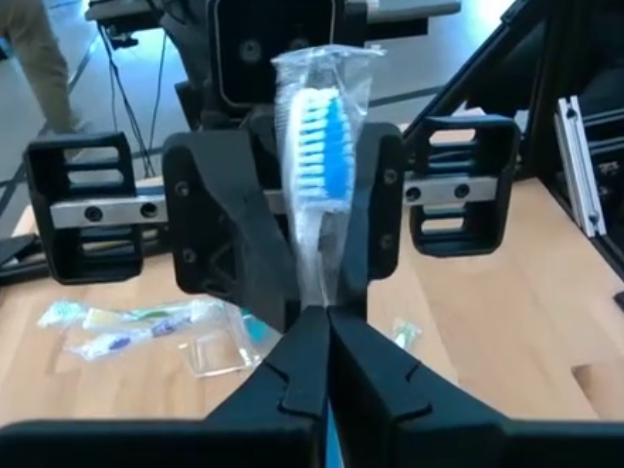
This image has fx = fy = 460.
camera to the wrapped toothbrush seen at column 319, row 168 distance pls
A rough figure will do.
Its depth is about 0.12 metres.
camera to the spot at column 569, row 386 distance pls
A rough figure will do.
Its depth is about 0.40 metres.
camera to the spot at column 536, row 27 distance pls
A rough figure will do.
Its depth is about 0.48 metres.
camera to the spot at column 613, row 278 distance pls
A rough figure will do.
Its depth is about 0.47 metres.
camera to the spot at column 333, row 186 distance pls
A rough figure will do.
Its depth is about 0.12 metres.
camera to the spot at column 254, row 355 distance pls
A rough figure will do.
Its depth is about 0.46 metres.
